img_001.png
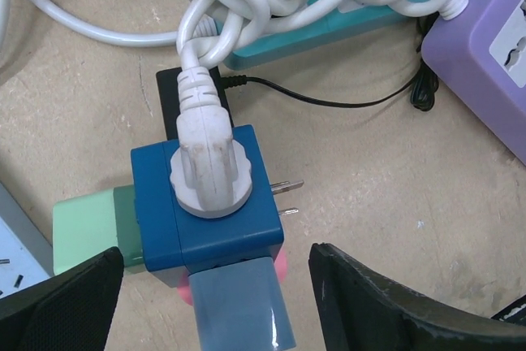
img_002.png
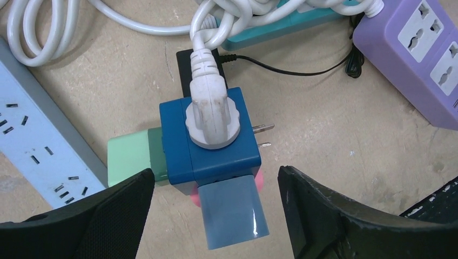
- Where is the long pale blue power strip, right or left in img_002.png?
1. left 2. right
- 2
